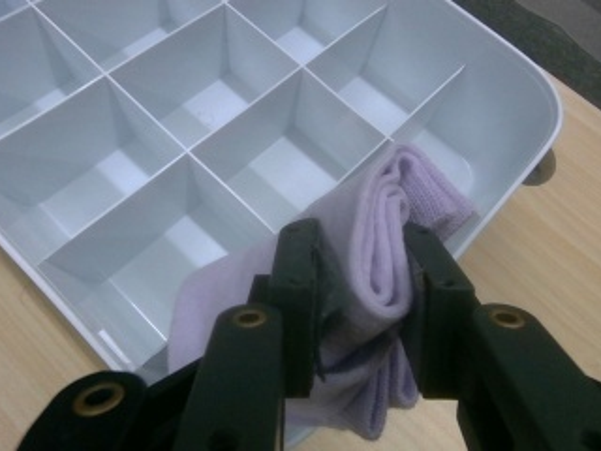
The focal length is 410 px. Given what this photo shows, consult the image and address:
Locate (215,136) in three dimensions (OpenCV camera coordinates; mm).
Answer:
(-42, -45, 205)

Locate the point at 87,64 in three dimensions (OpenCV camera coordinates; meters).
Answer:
(-0.112, -0.085, 0.217)

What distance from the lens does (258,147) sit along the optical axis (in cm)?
25.0

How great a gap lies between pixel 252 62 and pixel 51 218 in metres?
0.147

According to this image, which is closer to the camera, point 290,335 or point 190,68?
point 290,335

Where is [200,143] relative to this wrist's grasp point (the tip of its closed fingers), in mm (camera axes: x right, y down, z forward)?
(-61, -46, 87)

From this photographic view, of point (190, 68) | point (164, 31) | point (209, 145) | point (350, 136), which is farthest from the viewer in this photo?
point (164, 31)

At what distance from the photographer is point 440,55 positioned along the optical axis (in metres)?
0.241

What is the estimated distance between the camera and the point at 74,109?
20.8 cm

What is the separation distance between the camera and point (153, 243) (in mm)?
232

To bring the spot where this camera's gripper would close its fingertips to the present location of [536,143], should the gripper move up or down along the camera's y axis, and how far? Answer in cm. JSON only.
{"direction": "up", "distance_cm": 4.9}

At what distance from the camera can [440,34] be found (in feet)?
0.762

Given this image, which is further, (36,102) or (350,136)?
(36,102)

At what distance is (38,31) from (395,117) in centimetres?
21.9

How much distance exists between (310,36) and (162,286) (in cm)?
20.4

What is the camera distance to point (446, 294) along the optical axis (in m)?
0.070

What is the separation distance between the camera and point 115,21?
0.861ft

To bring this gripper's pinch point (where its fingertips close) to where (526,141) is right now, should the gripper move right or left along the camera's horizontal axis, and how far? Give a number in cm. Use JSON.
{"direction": "right", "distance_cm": 11.2}

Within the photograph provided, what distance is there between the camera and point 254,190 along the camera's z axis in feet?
0.821

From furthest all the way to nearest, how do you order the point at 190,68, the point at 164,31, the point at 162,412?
1. the point at 164,31
2. the point at 190,68
3. the point at 162,412

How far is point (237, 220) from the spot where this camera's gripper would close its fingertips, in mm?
110

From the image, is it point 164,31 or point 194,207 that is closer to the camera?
point 194,207

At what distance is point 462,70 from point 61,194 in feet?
0.800

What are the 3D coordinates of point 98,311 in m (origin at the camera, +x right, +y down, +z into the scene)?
(-0.094, 0.040, 0.192)

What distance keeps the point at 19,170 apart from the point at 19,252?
78 millimetres

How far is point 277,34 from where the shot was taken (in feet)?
0.951

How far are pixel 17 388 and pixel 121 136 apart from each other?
0.466 feet
